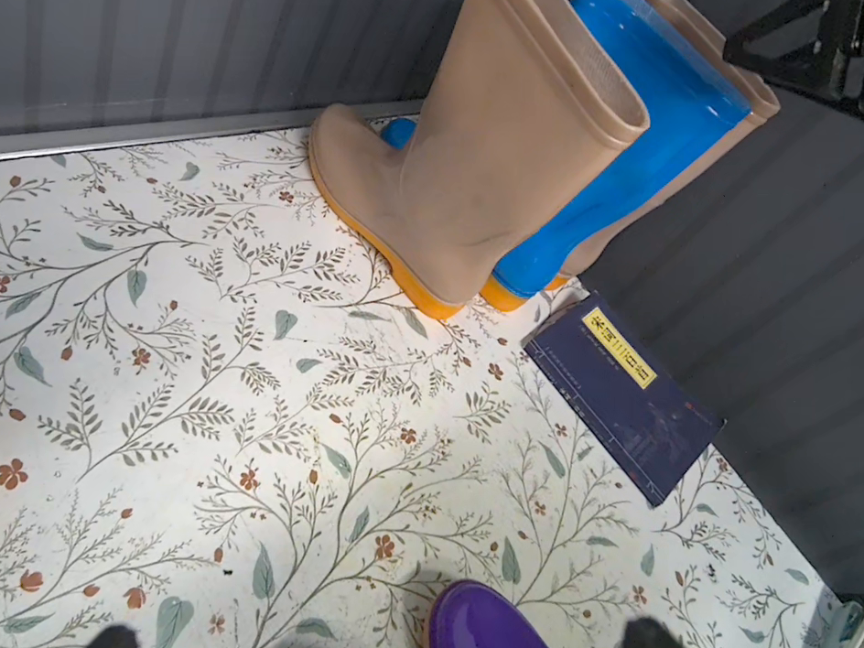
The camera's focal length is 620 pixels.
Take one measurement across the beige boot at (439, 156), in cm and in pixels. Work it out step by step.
Physical span: about 26.5 cm
Endpoints: (360, 234), (580, 21)
Span in the image = sqrt((580 - 360)^2 + (234 - 21)^2) = 306 px
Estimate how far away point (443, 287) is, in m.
0.562
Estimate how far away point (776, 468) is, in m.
0.679
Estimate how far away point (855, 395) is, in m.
0.610
